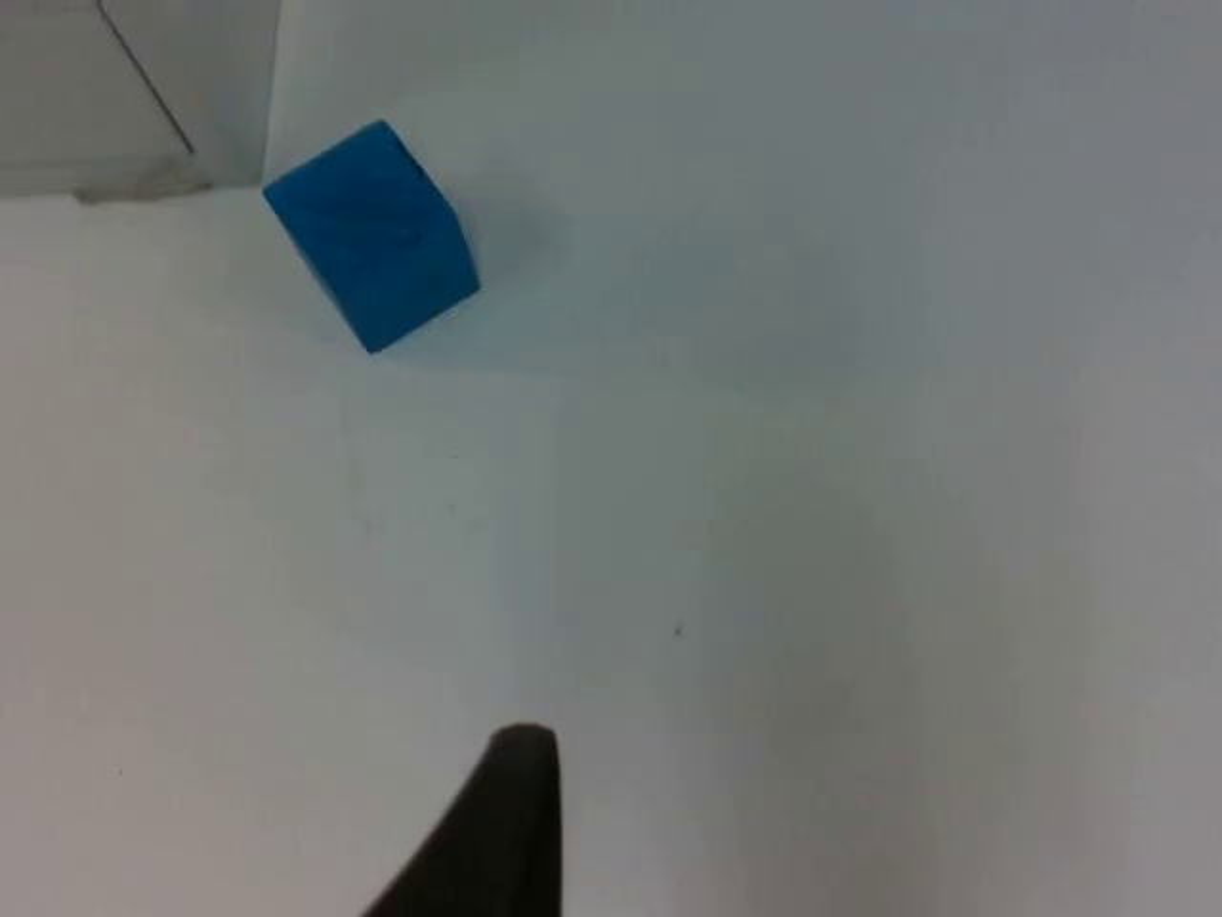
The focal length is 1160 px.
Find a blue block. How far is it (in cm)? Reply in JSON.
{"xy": [363, 211], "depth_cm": 39.1}
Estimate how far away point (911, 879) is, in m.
0.357
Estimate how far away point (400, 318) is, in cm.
41.9
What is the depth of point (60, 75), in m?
0.393
